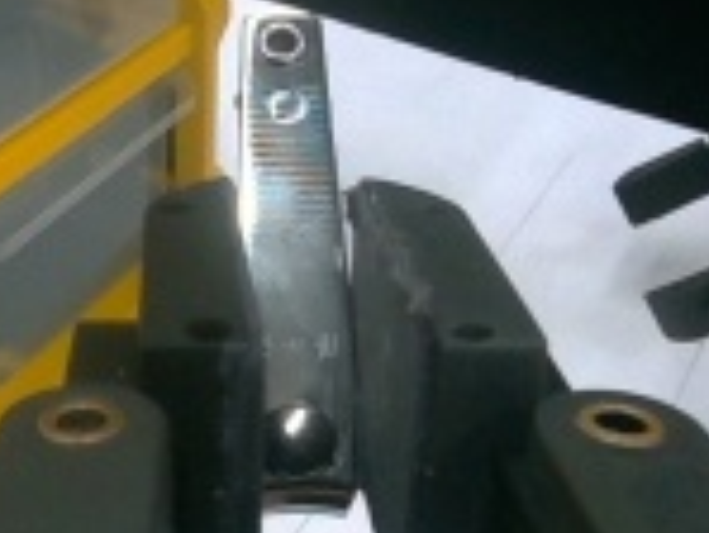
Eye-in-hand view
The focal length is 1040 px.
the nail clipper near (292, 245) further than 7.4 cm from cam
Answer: yes
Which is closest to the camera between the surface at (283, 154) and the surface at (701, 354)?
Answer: surface at (283, 154)
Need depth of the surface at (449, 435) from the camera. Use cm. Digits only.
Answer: 8.8
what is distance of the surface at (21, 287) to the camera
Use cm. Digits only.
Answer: 33.9
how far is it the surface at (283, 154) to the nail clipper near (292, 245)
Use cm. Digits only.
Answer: 1.7
